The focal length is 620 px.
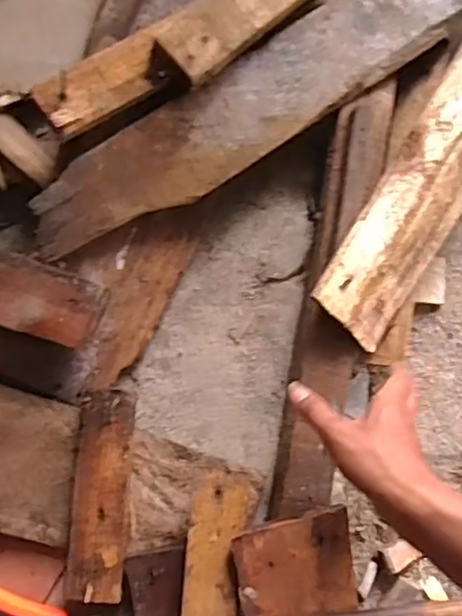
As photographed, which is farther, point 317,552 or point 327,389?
point 327,389

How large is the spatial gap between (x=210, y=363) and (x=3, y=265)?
191 mm

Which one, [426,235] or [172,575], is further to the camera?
[426,235]

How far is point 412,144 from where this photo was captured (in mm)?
580

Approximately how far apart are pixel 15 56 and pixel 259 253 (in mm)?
277

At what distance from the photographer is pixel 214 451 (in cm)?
55.8

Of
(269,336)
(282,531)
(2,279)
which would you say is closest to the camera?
(282,531)

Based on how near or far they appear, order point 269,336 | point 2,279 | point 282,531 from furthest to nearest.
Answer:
1. point 269,336
2. point 2,279
3. point 282,531

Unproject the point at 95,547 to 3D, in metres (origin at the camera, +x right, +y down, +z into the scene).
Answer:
(-0.112, 0.198, 0.504)

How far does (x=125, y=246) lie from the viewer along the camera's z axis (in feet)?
1.891

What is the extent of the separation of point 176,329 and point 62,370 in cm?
10.7

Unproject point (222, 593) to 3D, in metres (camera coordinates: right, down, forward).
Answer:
(-0.007, 0.224, 0.467)

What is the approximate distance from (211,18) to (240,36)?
0.092ft

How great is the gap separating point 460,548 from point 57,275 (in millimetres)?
370

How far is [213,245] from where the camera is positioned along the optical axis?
0.607m

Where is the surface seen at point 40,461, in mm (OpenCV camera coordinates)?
(-162, 132, 533)

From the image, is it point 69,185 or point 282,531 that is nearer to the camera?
point 282,531

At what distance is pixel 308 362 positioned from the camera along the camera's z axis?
54.6 cm

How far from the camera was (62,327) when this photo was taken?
1.701ft

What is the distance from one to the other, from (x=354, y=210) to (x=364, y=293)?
7.5cm

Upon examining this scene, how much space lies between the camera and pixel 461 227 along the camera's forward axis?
0.652 m

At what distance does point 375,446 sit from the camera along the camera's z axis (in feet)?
1.393

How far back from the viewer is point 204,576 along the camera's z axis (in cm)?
47.1
